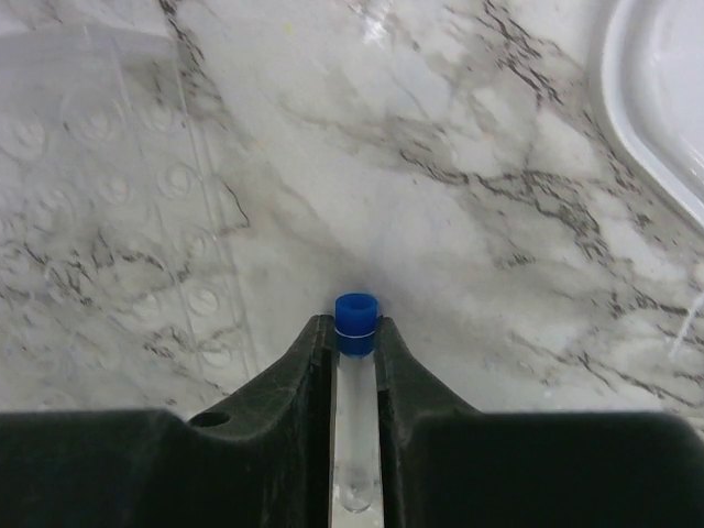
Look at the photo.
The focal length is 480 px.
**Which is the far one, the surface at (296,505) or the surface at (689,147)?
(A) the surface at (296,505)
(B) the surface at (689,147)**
B

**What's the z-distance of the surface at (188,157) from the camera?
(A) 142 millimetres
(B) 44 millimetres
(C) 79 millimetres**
A

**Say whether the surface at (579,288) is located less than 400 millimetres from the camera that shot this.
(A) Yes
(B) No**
A

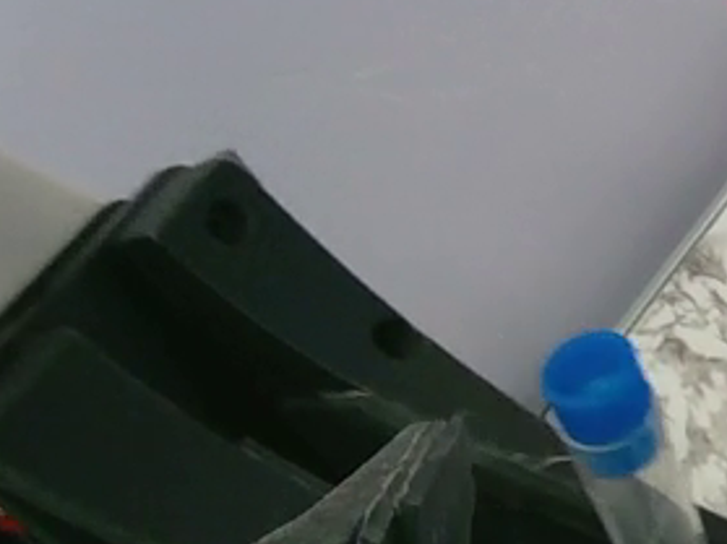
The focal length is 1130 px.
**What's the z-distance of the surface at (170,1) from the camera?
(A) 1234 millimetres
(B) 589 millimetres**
B

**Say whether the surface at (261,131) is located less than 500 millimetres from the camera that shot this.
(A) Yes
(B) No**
B

